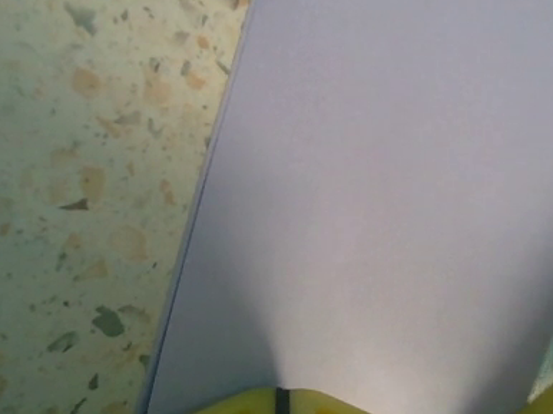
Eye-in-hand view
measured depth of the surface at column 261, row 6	0.074 meters.
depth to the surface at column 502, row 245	0.134 meters.
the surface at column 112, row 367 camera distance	0.072 meters.
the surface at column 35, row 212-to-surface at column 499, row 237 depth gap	0.070 meters.
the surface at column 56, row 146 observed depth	0.062 meters.
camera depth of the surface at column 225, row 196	0.078 meters.
